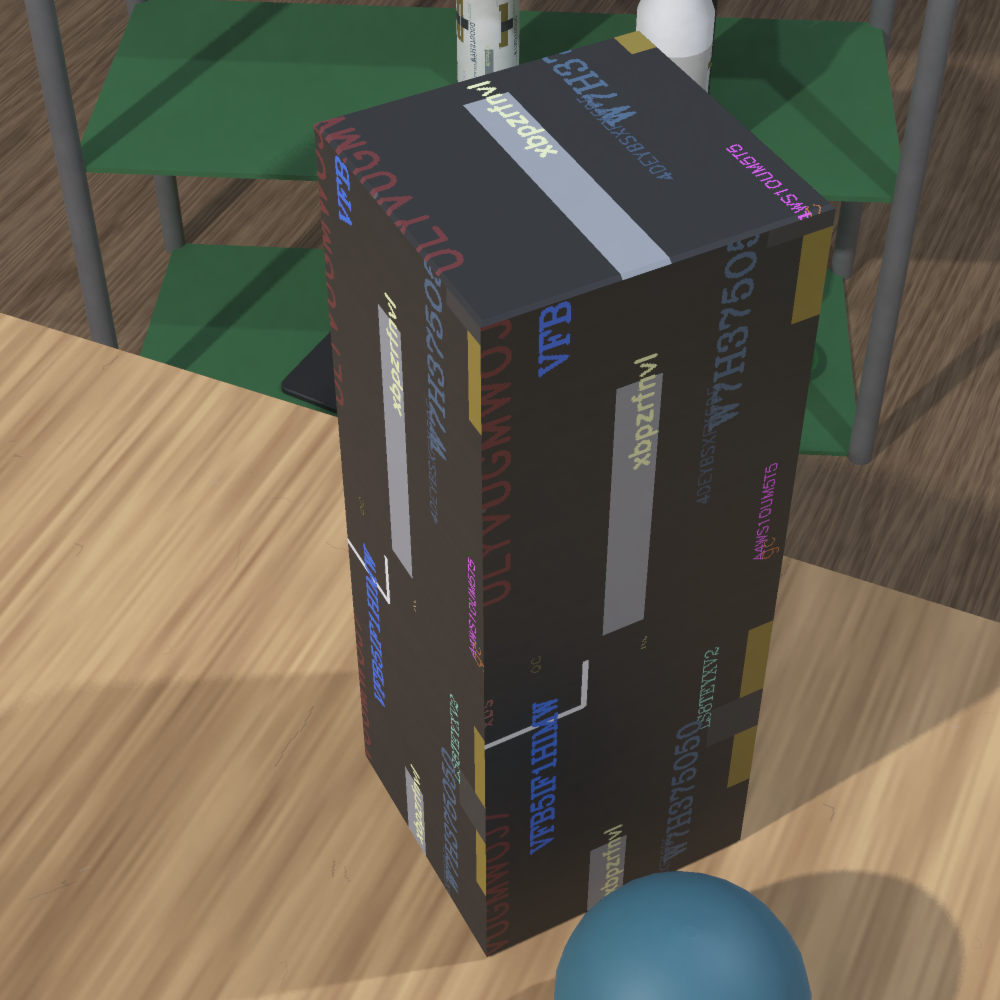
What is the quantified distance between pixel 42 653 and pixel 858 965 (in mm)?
236

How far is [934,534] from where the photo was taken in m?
1.647

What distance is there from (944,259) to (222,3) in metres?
0.763

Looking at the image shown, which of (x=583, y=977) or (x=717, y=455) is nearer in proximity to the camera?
(x=717, y=455)

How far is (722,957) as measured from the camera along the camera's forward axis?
1.294ft

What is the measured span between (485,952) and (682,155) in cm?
20.5

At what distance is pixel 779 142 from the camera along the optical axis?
5.162 feet

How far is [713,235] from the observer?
33.6 centimetres

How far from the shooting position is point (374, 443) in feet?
1.304

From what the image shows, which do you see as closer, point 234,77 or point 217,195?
point 234,77

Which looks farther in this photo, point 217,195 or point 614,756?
point 217,195

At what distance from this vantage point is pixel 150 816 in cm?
48.8

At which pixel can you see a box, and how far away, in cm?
(565, 463), 35.3 cm

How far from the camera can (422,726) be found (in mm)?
439

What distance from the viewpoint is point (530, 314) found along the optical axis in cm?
32.3

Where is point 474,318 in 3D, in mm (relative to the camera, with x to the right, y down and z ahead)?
(-4, -31, 321)

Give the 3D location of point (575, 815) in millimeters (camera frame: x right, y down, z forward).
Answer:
(17, 73, 435)

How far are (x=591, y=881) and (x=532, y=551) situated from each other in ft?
0.412
